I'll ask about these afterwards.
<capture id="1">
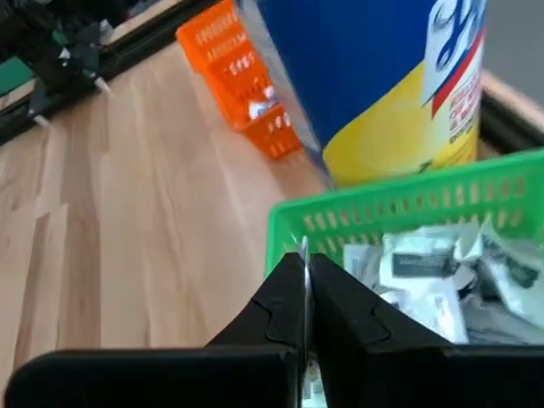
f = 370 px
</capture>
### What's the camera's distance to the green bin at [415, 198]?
199 millimeters.

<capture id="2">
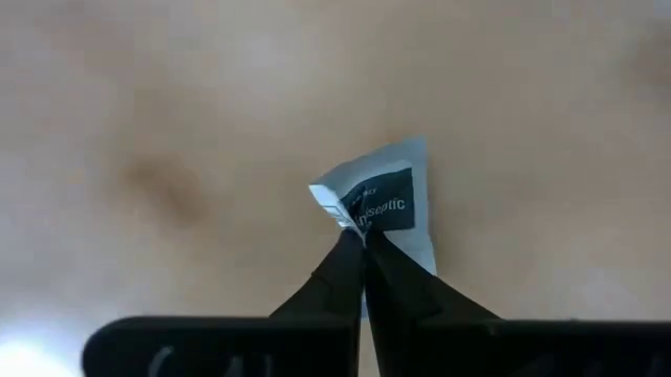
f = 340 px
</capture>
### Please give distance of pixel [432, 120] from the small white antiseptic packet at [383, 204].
30 millimeters.

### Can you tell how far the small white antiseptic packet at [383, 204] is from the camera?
105 millimeters.

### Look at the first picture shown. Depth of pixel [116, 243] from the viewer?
339 millimeters.

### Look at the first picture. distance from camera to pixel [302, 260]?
100 millimeters.

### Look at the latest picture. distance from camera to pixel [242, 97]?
105 millimeters.

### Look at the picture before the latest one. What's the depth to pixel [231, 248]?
284 millimeters.

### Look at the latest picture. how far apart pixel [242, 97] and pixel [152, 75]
29 millimeters.

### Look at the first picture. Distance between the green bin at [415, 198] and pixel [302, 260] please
123 millimeters.

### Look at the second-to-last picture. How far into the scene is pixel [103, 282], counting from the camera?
316 millimeters.

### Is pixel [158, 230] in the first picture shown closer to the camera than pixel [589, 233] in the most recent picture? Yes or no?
No.

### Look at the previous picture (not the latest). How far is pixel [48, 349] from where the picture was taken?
297 millimeters.

